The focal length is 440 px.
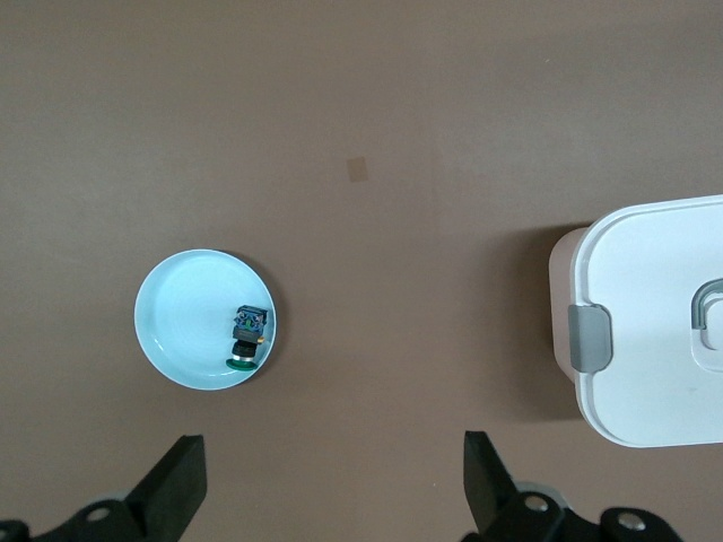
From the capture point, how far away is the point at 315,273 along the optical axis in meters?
0.562

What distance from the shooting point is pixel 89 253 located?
56.9 centimetres

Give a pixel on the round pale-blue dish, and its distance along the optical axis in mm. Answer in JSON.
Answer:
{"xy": [180, 338], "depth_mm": 578}

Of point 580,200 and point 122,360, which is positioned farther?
point 122,360

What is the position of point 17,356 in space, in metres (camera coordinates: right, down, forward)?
(-0.471, 0.109, 0.589)

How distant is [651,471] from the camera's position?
0.571 meters

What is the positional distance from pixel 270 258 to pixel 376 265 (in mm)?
137

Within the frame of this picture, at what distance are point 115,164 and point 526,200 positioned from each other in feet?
1.707

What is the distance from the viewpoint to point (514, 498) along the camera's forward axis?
0.350ft

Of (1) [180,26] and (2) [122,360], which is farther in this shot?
(2) [122,360]

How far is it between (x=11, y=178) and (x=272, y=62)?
1.212 ft

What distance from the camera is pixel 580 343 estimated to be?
40.7 centimetres

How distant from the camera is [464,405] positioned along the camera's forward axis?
573 mm

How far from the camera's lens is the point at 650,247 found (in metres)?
0.395

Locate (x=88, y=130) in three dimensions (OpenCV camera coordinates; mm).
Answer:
(-350, -184, 549)

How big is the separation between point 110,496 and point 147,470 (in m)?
0.068

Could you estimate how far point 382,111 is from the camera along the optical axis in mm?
534

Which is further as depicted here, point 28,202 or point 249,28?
point 28,202
